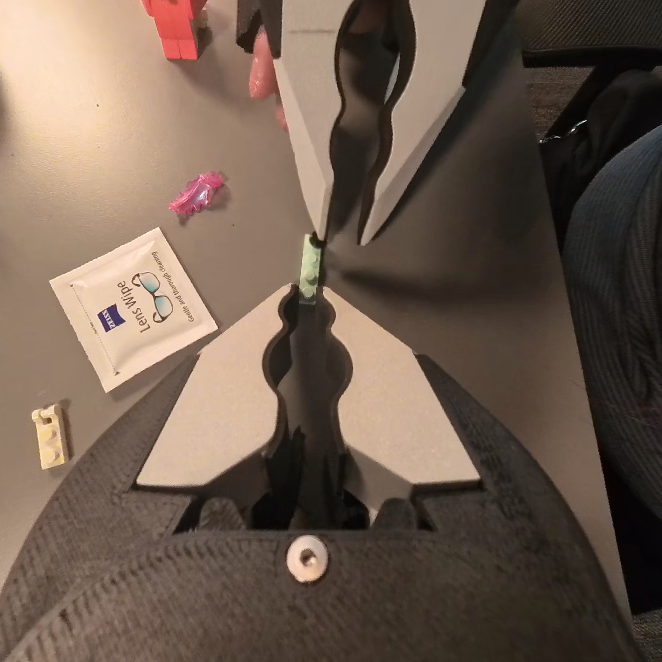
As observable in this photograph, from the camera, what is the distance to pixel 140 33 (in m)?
0.167

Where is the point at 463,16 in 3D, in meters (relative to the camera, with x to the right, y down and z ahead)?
(0.042, -0.101, 0.111)

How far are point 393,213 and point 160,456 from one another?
14.5 cm

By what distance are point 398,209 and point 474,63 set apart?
0.204 ft

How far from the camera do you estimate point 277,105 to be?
0.555ft

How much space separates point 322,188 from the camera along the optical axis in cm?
13.2

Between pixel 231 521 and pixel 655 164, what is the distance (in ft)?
1.011

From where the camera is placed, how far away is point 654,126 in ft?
0.937

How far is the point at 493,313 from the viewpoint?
165mm

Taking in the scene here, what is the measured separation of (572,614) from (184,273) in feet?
0.501

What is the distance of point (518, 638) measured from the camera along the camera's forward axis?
0.148ft

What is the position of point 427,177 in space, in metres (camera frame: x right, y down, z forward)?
(0.048, -0.078, 0.174)

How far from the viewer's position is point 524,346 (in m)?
0.164

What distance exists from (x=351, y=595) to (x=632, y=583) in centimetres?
33.9

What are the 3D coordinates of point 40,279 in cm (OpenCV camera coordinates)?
(-12.4, -2.2, 13.8)

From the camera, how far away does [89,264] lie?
0.142 metres

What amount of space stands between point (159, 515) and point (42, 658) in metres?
0.020

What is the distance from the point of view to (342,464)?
75 millimetres
